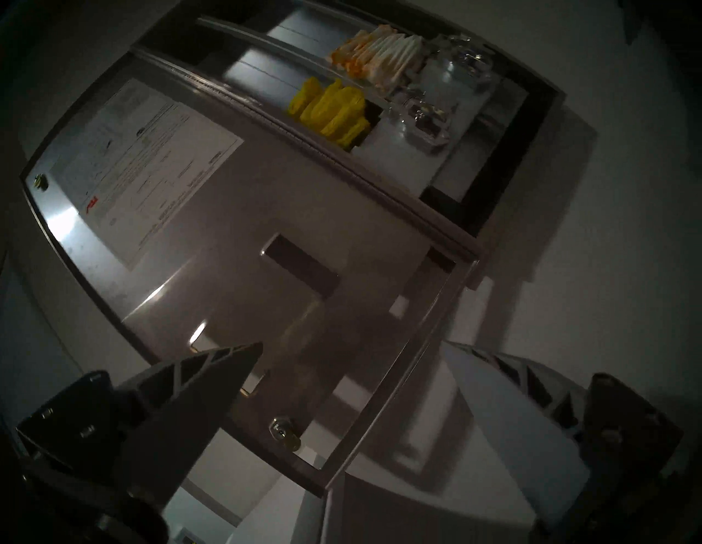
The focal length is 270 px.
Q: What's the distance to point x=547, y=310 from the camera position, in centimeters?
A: 33 cm from the camera.
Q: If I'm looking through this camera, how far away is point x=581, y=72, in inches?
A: It's 14 in away.
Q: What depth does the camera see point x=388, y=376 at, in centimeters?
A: It's roughly 27 cm from the lens.
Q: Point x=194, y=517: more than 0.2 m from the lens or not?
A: yes
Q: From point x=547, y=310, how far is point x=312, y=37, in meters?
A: They're about 0.61 m apart.
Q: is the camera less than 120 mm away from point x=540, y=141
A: no
